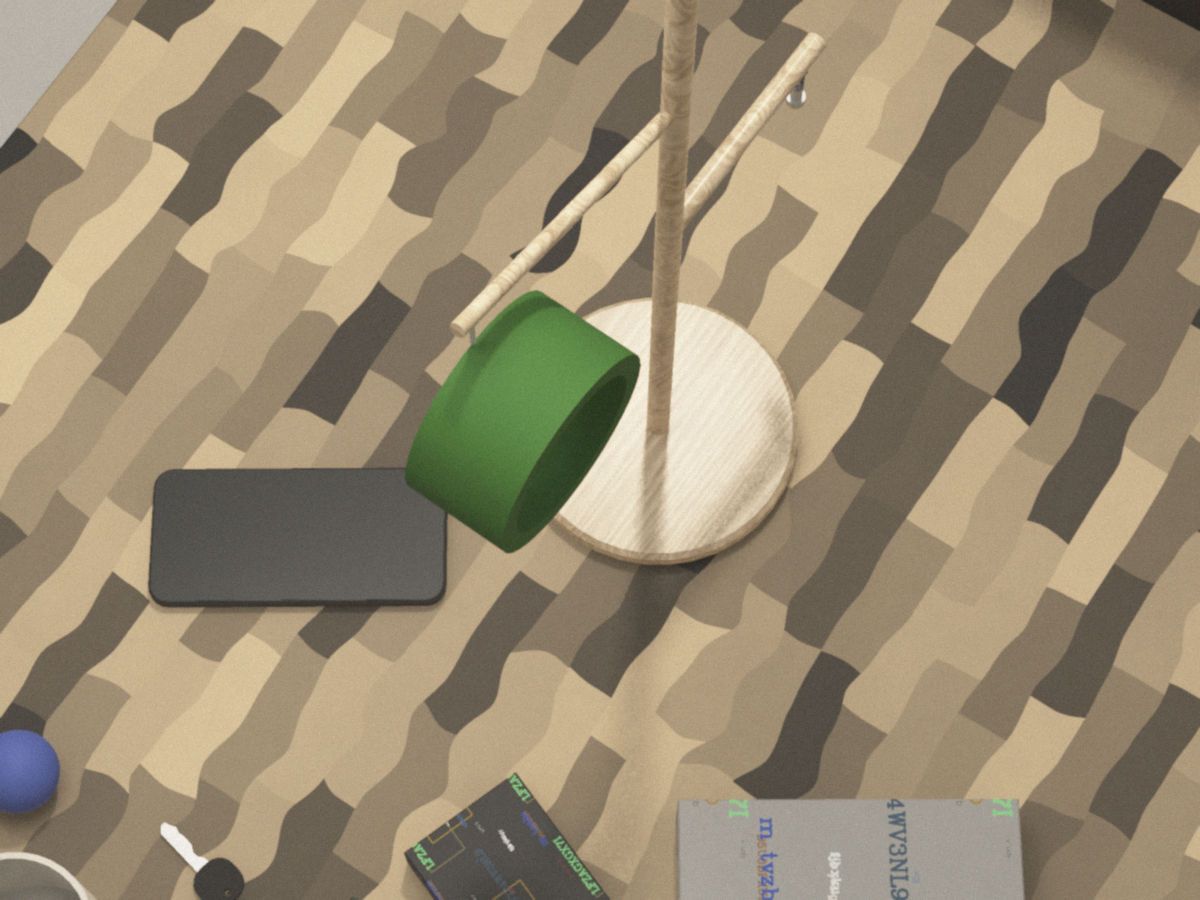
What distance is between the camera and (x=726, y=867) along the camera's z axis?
1.30 metres

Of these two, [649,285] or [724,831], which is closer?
[724,831]

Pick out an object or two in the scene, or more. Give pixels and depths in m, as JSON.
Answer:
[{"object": "ball", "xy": [26, 771], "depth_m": 1.312}]

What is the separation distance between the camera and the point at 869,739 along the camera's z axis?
1359 millimetres

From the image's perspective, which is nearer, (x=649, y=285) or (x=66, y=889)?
(x=66, y=889)

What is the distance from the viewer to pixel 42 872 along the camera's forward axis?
1.29 m

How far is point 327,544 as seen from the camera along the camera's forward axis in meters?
1.39

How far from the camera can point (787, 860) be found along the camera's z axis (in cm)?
130.0

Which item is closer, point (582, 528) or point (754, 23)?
point (582, 528)

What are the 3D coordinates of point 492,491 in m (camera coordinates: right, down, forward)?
(-0.042, 0.016, 1.005)

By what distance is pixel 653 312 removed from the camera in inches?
49.28

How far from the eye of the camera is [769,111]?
118.6cm

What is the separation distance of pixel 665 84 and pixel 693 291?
1.377 ft

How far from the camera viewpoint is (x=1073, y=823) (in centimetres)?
134.4

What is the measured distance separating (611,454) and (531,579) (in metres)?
0.08

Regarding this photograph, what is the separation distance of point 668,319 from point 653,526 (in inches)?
6.64

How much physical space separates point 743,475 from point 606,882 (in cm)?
23.1

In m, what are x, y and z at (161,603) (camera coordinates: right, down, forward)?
(-0.234, 0.082, 1.378)
